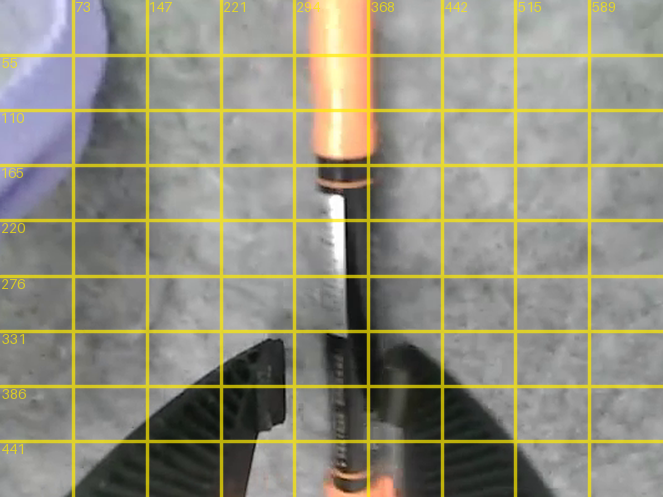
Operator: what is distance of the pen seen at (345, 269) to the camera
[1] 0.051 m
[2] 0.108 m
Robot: 2
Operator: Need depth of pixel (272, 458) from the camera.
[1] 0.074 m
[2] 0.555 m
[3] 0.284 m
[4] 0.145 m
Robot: 4
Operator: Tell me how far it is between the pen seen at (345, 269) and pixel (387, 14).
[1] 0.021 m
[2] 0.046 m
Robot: 2
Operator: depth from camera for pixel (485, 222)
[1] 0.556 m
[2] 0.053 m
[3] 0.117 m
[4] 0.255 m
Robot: 3
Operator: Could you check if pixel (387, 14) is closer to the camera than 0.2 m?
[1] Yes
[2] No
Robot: 1
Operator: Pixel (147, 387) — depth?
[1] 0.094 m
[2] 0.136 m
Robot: 2
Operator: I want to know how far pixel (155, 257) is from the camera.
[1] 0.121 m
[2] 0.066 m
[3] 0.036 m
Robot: 1
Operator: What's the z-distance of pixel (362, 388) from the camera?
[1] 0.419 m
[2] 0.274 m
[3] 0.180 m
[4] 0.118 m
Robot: 4
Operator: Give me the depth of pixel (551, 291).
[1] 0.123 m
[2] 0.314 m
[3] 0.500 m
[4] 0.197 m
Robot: 1
